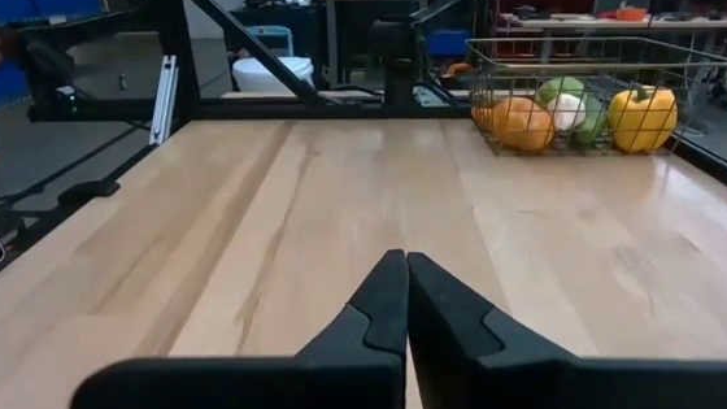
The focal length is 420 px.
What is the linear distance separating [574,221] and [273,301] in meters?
0.296

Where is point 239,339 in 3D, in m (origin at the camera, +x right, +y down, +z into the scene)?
(-0.084, 0.091, 0.289)

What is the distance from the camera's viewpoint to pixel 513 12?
332.4 centimetres

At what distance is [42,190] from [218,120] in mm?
2214

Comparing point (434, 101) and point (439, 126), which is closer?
point (439, 126)

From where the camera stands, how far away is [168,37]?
653mm

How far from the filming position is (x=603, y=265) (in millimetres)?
350

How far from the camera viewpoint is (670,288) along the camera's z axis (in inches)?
12.70

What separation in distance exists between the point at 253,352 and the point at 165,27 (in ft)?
1.874

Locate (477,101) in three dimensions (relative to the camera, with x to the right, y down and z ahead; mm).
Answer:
(174, -157, 639)

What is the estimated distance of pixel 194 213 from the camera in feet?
1.441

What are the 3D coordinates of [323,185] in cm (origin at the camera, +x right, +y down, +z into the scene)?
(-4.6, -2.3, 49.1)

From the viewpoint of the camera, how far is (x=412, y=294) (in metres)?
0.086

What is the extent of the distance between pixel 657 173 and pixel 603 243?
201 mm

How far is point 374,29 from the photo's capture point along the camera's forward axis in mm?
654

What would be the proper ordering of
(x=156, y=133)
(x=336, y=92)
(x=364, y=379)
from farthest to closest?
(x=336, y=92), (x=156, y=133), (x=364, y=379)

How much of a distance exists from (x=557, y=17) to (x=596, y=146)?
3.141 meters

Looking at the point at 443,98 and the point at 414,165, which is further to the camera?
the point at 443,98

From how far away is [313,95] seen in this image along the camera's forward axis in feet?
2.319

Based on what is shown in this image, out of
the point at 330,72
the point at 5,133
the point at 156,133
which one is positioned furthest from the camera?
the point at 5,133

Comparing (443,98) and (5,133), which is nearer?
(443,98)

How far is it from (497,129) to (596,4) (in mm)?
3374

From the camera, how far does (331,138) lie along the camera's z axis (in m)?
0.633
